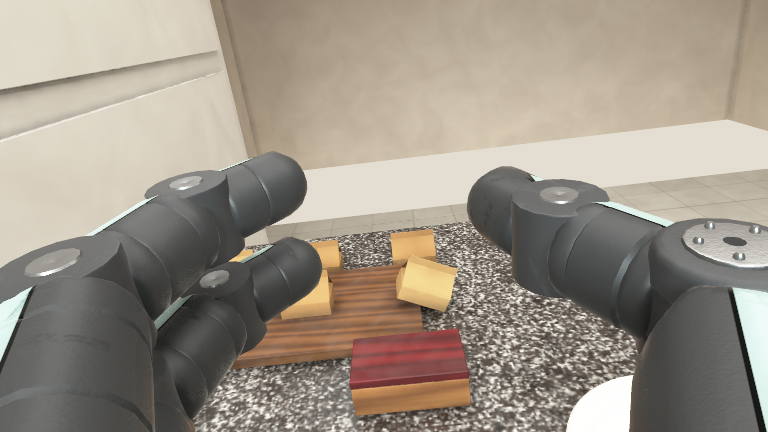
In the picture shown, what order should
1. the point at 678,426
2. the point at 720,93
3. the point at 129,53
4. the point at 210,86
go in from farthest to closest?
the point at 720,93, the point at 210,86, the point at 129,53, the point at 678,426

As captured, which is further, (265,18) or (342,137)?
(342,137)

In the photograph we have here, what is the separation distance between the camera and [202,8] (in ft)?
5.83

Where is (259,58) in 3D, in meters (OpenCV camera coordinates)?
(-1.298, -1.642, 4.888)

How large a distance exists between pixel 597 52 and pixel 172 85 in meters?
4.62

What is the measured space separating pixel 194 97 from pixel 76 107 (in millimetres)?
607

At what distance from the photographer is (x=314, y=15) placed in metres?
4.73

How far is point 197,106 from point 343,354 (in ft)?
3.87

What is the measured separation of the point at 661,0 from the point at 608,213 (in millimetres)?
5731

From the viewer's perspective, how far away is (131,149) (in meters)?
1.20

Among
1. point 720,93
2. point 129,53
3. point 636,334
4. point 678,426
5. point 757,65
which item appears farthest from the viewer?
point 720,93

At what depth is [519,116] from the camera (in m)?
5.12

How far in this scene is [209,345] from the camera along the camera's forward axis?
11.9 cm

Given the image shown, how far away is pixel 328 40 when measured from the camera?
4820mm

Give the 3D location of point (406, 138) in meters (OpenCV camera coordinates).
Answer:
(0.250, -0.862, 5.214)

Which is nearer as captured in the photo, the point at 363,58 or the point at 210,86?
the point at 210,86

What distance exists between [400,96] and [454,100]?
0.58 metres

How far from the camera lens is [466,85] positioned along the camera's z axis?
499.3 cm

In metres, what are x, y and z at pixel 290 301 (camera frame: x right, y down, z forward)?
(-0.030, 0.027, 0.151)

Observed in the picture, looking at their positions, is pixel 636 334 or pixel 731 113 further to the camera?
pixel 731 113

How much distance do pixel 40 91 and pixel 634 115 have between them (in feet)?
17.94

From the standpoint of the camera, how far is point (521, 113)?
510.7 cm

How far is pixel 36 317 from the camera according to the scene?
2.77 inches
